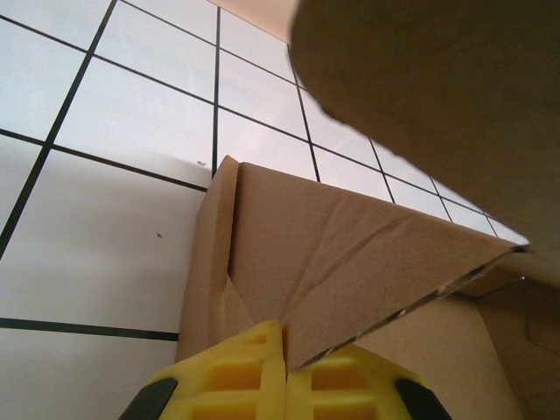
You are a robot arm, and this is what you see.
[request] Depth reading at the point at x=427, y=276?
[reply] In camera coordinates, the point at x=427, y=276 has a depth of 5.7 centimeters.
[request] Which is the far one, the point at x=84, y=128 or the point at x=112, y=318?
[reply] Comparing the point at x=112, y=318 and the point at x=84, y=128, the more distant object is the point at x=84, y=128.
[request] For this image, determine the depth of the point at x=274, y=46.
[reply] The distance from the camera to the point at x=274, y=46 is 43.5 centimeters.
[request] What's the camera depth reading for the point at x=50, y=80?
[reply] The point at x=50, y=80 sits 22.0 centimeters from the camera.
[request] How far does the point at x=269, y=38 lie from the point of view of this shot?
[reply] The point at x=269, y=38 sits 44.1 centimeters from the camera.
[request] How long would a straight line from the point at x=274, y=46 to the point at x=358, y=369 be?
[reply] The segment joining the point at x=274, y=46 and the point at x=358, y=369 has a length of 43.8 centimeters.
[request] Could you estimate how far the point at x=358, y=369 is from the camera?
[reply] The range from the camera to the point at x=358, y=369 is 6.9 centimeters.
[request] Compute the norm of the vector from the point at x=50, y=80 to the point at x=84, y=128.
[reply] Going straight from the point at x=50, y=80 to the point at x=84, y=128 covers 4.2 centimeters.
